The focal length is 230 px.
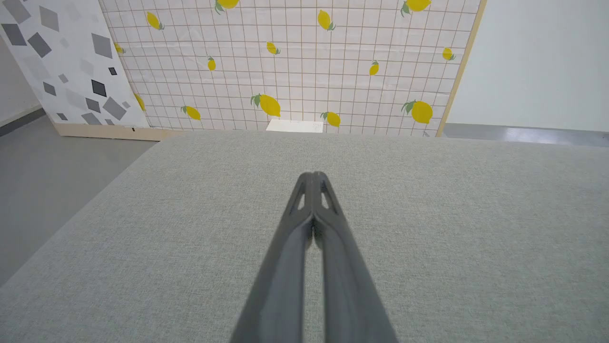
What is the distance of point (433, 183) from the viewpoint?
31.2 centimetres

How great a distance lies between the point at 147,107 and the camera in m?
1.031

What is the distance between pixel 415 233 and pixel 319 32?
746 mm

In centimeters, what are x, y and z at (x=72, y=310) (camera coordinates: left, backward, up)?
(20.9, -19.9, -13.5)

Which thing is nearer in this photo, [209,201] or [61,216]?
[209,201]

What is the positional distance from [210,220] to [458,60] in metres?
0.913

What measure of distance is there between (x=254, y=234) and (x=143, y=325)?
12.0 cm

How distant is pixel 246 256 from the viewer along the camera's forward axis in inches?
9.27

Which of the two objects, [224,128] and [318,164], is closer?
[318,164]

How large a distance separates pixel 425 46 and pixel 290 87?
1.586 feet

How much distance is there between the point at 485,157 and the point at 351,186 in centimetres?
23.4

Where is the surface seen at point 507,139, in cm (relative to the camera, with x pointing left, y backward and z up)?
(-100.3, -111.3, 11.0)

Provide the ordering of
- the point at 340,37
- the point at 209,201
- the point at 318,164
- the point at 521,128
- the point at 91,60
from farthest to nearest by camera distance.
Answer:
the point at 521,128 > the point at 91,60 > the point at 340,37 > the point at 318,164 > the point at 209,201

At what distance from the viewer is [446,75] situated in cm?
81.5

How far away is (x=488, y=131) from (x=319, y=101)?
849 millimetres

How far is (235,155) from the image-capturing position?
396mm

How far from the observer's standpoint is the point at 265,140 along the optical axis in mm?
432

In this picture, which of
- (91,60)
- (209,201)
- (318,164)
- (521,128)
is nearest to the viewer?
(209,201)

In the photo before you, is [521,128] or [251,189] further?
[521,128]

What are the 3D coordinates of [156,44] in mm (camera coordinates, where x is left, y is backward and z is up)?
(543, -860, 440)

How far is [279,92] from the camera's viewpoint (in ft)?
3.037

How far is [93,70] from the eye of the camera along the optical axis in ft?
3.109

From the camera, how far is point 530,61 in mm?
904
